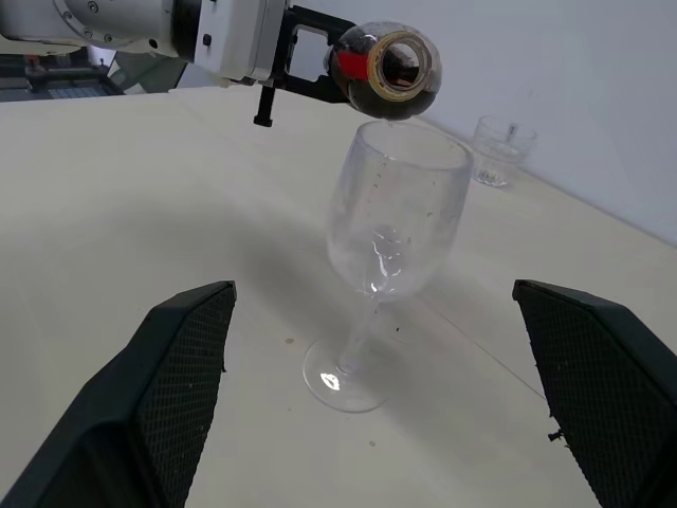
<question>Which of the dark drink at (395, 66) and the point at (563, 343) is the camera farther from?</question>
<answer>the dark drink at (395, 66)</answer>
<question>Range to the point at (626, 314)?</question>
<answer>7.4 cm</answer>
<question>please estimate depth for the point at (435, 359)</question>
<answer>31.4 cm</answer>
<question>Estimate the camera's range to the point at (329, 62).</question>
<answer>23.7 cm</answer>
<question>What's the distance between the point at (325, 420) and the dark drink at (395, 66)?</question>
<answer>21.1 cm</answer>
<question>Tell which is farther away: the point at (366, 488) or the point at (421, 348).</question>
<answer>the point at (421, 348)</answer>
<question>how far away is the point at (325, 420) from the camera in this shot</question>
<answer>26.1 cm</answer>
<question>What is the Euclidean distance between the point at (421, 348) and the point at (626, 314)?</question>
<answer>25.5 cm</answer>
